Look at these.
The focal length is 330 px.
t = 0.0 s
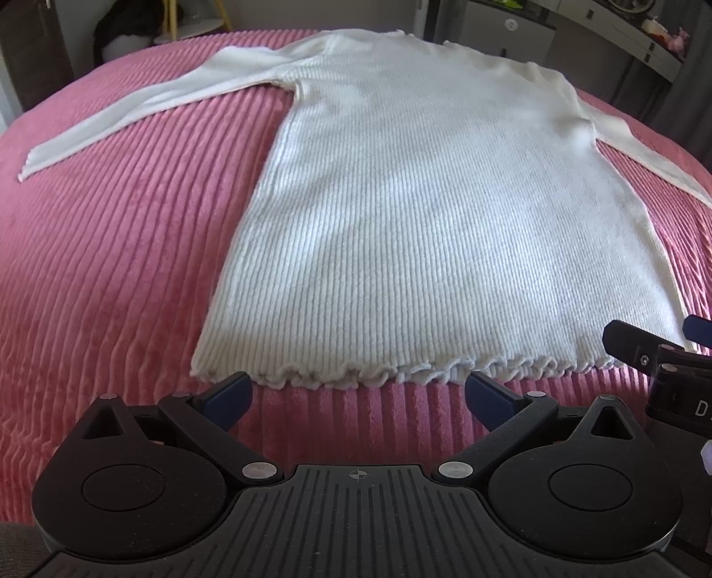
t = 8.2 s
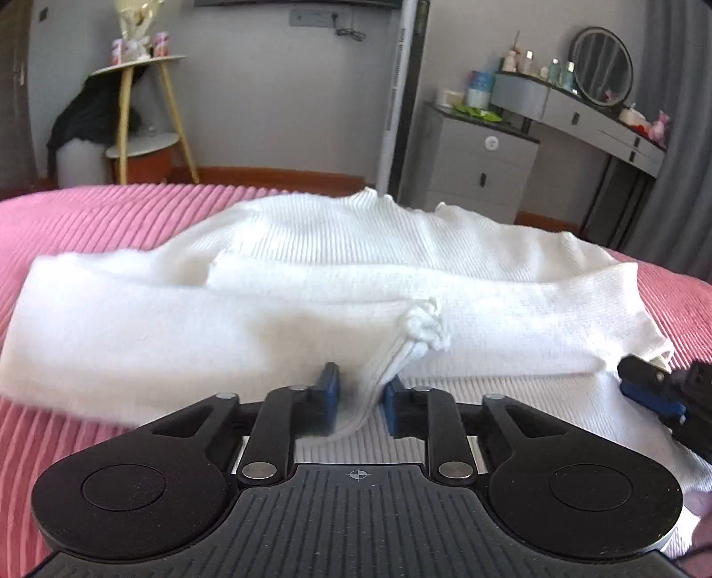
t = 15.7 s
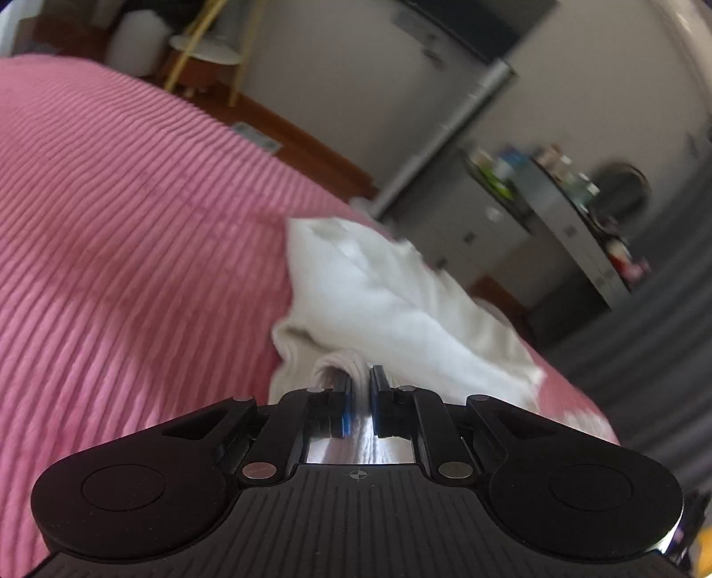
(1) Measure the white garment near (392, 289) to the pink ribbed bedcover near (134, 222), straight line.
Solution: 30.0 centimeters
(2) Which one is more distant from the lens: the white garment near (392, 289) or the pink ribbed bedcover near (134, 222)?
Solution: the white garment
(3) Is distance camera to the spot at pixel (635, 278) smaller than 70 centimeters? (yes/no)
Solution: no
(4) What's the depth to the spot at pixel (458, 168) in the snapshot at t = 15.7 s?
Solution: 131.9 centimeters
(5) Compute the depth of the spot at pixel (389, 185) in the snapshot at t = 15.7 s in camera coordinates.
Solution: 153.4 centimeters
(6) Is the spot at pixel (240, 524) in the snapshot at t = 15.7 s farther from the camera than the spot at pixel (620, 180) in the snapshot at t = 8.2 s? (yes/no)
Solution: no
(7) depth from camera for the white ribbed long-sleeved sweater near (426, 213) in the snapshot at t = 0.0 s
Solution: 22.8 centimeters
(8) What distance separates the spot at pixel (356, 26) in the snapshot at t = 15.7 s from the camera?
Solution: 124.0 centimeters
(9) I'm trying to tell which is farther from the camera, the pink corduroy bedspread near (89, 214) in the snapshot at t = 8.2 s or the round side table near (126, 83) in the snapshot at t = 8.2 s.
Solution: the round side table
